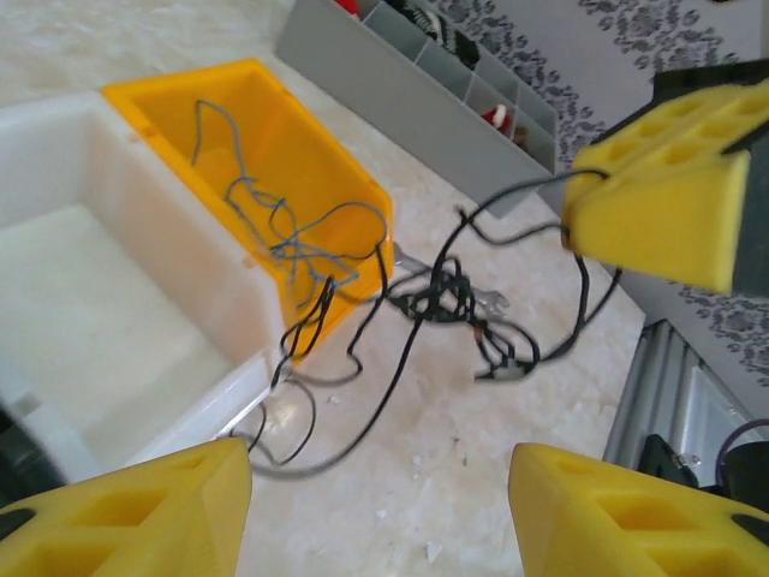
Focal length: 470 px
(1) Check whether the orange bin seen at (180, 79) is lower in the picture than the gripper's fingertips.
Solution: no
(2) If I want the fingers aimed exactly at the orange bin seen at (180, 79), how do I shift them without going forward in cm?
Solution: 12.0 cm left / 6.3 cm up
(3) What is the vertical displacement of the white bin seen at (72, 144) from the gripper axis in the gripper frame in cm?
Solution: 3.4 cm up
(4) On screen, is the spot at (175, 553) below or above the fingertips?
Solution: below
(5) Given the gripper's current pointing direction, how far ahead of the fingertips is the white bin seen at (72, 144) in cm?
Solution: around 18.6 cm
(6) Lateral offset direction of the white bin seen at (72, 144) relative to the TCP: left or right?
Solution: left
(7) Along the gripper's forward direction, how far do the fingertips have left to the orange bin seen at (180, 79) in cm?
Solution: around 23.8 cm
